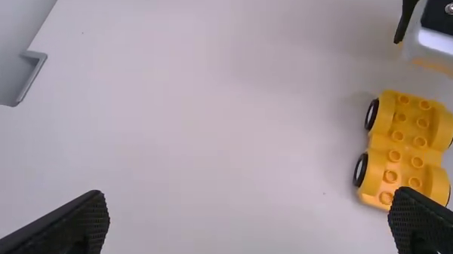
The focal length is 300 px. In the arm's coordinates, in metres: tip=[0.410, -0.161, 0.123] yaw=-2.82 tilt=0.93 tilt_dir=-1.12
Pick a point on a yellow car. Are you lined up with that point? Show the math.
Yellow car: pixel (411, 129)
Going straight down, the gripper lands at: (283, 227)
Offset right in the picture ≈ 0.107 m
Offset up in the picture ≈ 0.069 m
Picture right, in the arm's axes = (cos(yaw), sin(yaw)) = (cos(-2.82), sin(-2.82)) = (-0.949, -0.316)
Picture up, in the arm's axes = (-sin(yaw), cos(yaw)) = (0.316, -0.949)
Move = offset right * picture right + offset up * picture up = 0.107 * (-0.949, -0.316) + 0.069 * (0.316, -0.949) = (-0.080, -0.099) m
Goal = tip + move = (0.410, -0.161) + (-0.080, -0.099) = (0.330, -0.260) m
Length of the move = sqrt((-0.080)^2 + (-0.099)^2) = 0.127 m
Lined up (within 0.02 m)? 0.127 >= 0.02, so no
